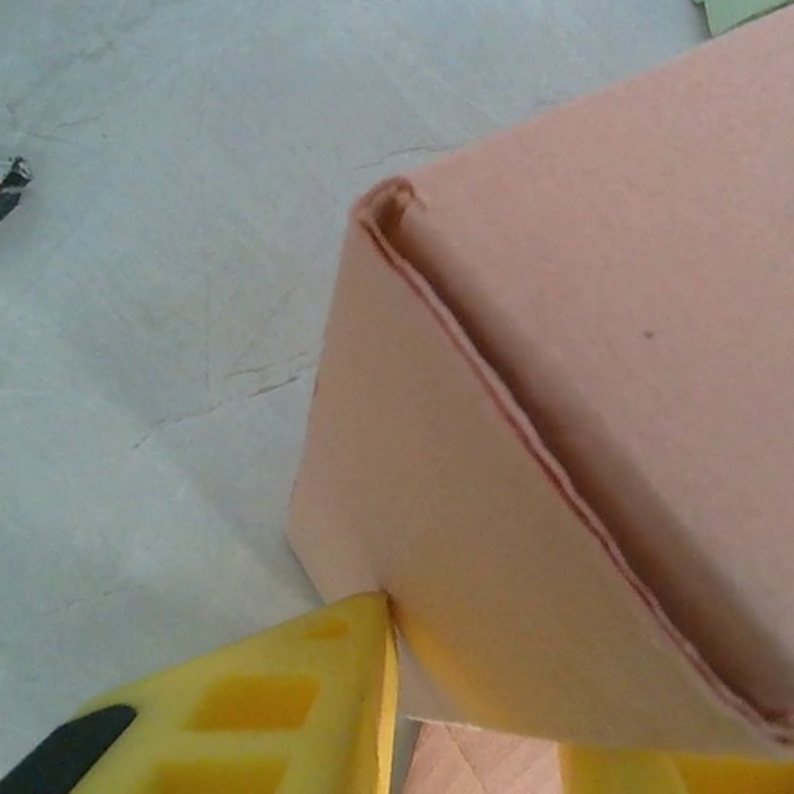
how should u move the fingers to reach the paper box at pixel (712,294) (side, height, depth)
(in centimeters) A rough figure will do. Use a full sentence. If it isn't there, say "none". Getting the fingertips onto the paper box at pixel (712,294) requires moving 2 cm right, 5 cm up and 2 cm back.
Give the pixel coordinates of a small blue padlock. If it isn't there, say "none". none
